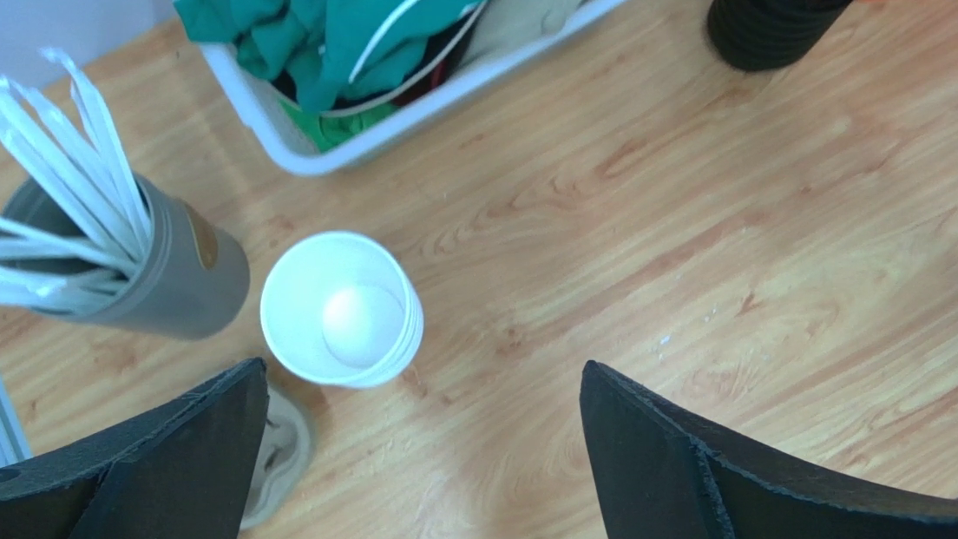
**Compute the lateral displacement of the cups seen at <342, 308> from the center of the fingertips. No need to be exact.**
6 centimetres to the left

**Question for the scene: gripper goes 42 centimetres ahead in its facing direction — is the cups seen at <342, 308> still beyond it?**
no

